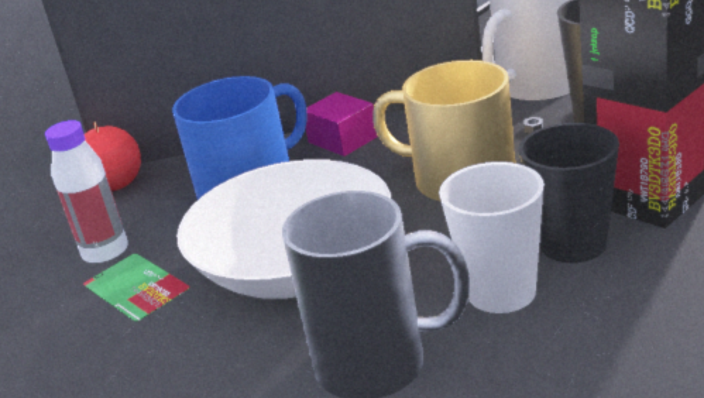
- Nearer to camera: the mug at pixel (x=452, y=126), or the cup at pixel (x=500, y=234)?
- It looks like the cup is nearer.
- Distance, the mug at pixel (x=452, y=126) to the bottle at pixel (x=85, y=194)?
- Close to 30.6 centimeters.
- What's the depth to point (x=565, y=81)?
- Approximately 95.0 centimeters.
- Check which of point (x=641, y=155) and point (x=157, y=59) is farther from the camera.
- Point (x=157, y=59), it's more distant.
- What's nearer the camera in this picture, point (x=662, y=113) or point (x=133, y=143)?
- Point (x=662, y=113).
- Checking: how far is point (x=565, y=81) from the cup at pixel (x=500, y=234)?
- It's about 35.0 centimeters.
